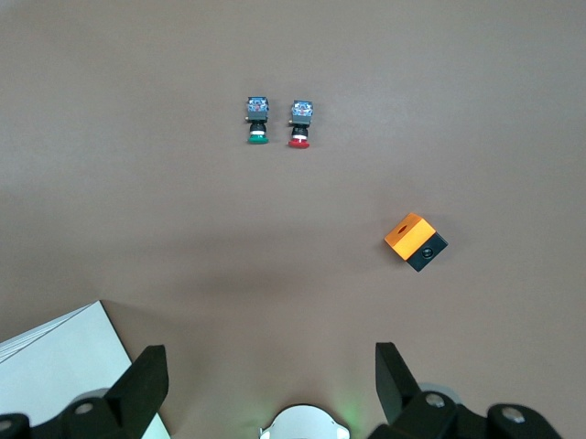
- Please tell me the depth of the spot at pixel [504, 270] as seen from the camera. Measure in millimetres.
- 678 mm
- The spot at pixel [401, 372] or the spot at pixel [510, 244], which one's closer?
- the spot at pixel [401, 372]
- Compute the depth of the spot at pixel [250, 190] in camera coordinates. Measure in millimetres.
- 677 mm
